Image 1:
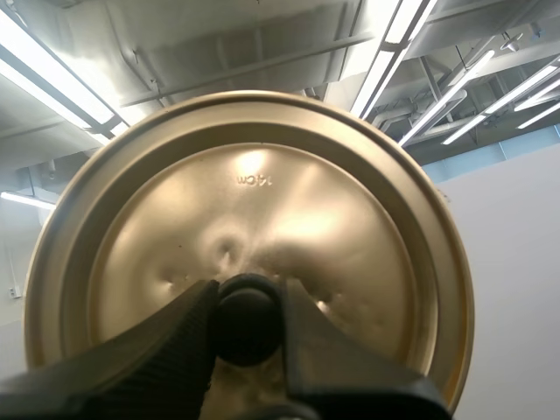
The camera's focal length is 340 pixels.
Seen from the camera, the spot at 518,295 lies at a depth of 0.55 meters.
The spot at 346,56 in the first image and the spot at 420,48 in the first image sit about 0.62 meters from each other.
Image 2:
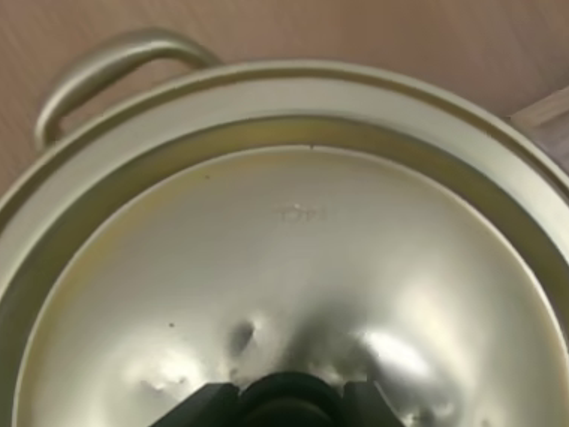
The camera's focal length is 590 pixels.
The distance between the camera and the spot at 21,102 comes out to 0.25 meters.
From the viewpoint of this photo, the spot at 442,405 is 0.14 meters away.
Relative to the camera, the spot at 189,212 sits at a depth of 0.15 meters.
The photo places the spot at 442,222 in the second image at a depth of 0.15 meters.
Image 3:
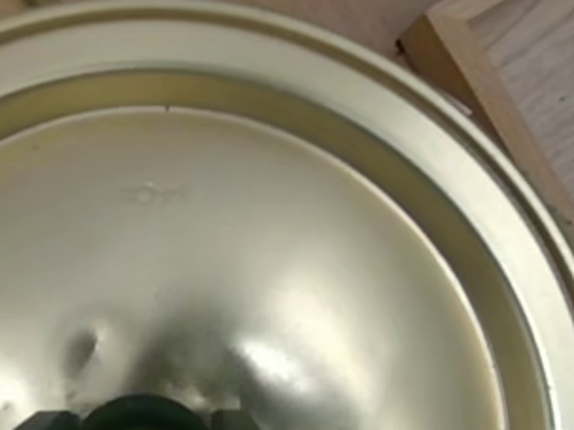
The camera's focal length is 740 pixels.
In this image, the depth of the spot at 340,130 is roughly 0.14 meters.
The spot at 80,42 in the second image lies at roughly 0.25 meters from the camera.
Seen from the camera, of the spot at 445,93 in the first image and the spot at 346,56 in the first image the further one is the spot at 445,93 in the first image.
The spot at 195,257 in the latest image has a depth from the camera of 0.14 meters.
